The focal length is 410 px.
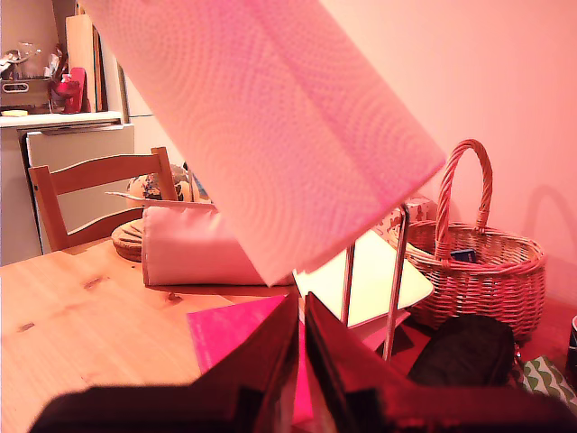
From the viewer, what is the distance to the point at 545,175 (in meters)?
0.643

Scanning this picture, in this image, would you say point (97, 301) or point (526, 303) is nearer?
point (526, 303)

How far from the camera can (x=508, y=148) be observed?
0.671 m

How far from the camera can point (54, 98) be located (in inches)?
81.15

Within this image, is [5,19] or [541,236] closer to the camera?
[541,236]

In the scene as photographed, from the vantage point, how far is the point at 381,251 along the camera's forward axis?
0.599 metres

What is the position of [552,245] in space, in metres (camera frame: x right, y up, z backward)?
(0.416, -0.044, -0.663)

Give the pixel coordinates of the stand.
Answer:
[395,280]

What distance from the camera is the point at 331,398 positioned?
3.34 inches

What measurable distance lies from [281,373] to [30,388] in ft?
1.683

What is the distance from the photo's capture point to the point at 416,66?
743 mm

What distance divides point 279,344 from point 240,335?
493 millimetres

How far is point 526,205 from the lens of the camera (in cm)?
67.4

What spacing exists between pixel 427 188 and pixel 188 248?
451 millimetres

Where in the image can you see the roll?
(271, 118)

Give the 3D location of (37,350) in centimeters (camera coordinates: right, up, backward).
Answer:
(-33.6, -17.2, -53.4)

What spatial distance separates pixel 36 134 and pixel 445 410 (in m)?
1.898

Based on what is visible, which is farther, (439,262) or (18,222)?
(18,222)

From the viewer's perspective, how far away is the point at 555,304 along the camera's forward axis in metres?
0.650

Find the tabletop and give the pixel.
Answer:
[82,317]
